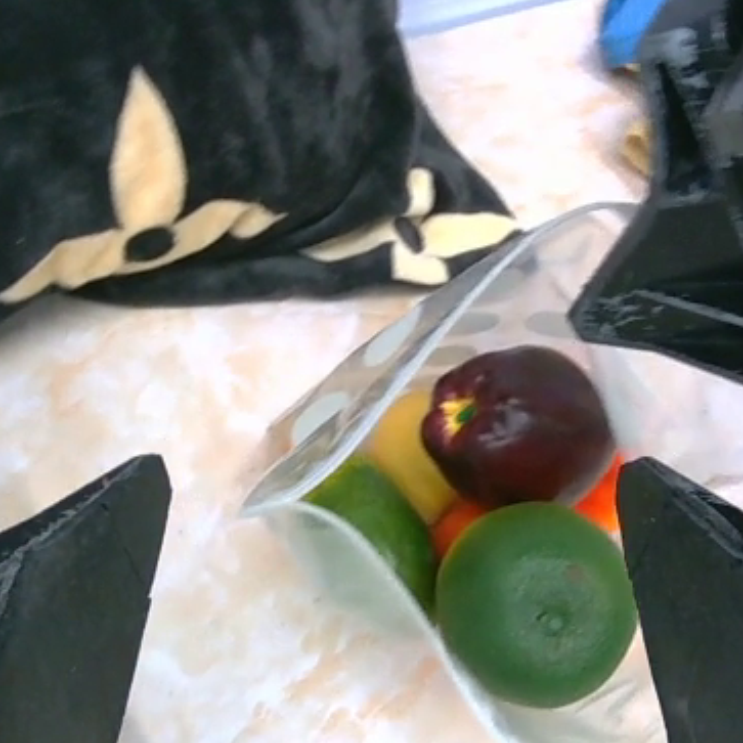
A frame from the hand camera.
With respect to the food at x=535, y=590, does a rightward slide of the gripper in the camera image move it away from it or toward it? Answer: Toward it
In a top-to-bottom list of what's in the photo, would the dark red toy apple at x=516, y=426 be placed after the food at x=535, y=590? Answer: No
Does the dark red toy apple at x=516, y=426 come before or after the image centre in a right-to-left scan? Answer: Before
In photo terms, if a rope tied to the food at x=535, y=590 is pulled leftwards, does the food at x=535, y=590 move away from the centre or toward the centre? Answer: Toward the centre
